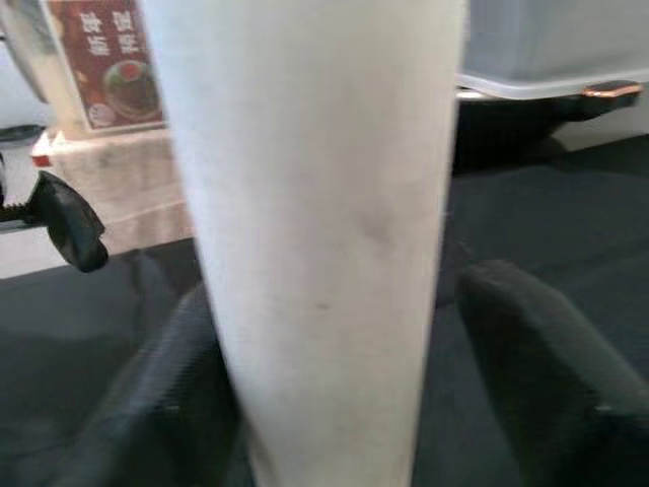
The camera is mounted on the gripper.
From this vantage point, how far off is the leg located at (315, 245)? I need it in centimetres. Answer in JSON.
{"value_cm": 5.6}
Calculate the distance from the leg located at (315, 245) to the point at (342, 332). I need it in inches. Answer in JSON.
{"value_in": 0.6}
